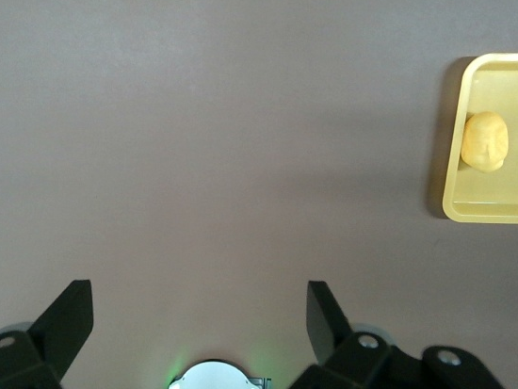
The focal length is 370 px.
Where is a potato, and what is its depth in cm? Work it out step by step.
Location: (484, 140)
Opposite edges: (481, 170), (489, 112)
Span in the image = sqrt((489 - 481)**2 + (170 - 112)**2) = 59 px
True span ~ 8.7 cm
Distance from the camera = focal length * true span / span in the image = 370 * 8.7 / 59 = 54.6 cm
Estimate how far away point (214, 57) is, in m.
0.57
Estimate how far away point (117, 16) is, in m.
0.57
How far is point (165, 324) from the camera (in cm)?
68.6
